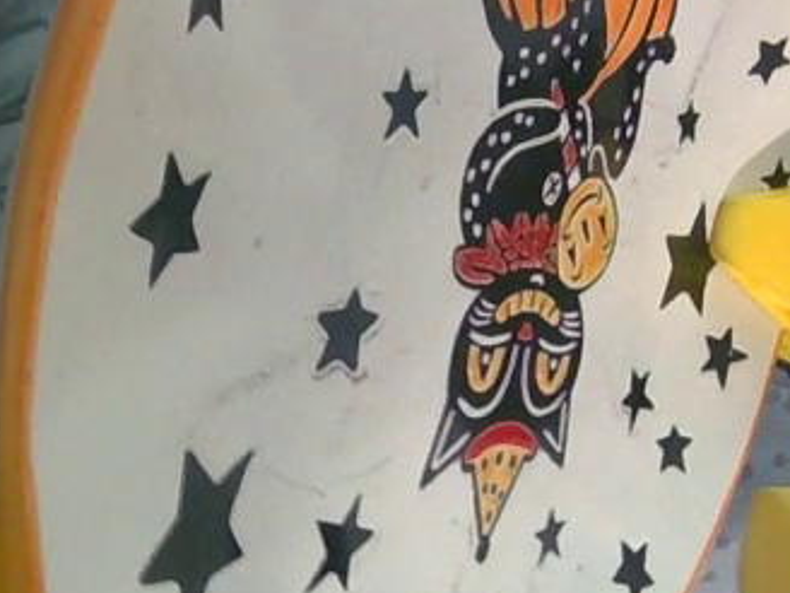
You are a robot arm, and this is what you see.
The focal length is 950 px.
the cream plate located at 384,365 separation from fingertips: 4.5 cm
